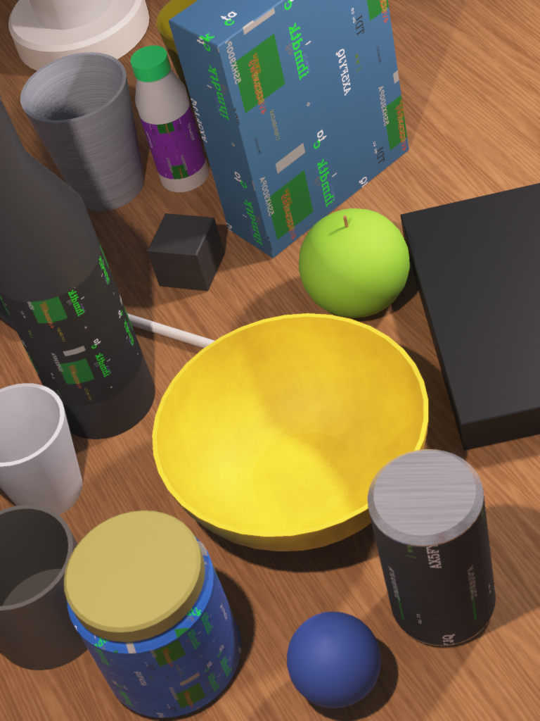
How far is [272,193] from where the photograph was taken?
3.434ft

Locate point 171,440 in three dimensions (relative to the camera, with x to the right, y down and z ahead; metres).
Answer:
(-0.067, 0.054, 0.921)

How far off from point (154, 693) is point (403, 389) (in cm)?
26.3

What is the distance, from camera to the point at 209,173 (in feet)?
3.837

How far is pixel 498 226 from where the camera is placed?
102.2 cm

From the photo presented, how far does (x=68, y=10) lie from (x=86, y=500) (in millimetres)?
531

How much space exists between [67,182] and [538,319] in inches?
16.88

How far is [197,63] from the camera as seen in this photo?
38.22 inches

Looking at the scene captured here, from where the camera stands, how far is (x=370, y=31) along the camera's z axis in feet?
3.389

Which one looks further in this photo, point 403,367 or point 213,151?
point 213,151

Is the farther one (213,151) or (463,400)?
(213,151)

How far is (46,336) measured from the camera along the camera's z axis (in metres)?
0.913

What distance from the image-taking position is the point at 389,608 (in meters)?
0.863

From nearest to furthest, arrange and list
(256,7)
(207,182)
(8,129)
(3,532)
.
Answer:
1. (8,129)
2. (3,532)
3. (256,7)
4. (207,182)

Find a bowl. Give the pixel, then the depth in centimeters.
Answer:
(288, 429), 96.5 centimeters

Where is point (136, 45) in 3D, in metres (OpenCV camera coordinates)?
(-0.129, -0.304, 1.312)

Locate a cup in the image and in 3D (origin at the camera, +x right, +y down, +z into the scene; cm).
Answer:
(27,434), at (-17.3, 5.3, 96.7)

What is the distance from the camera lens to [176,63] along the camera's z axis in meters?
1.141

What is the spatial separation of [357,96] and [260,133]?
0.101 metres
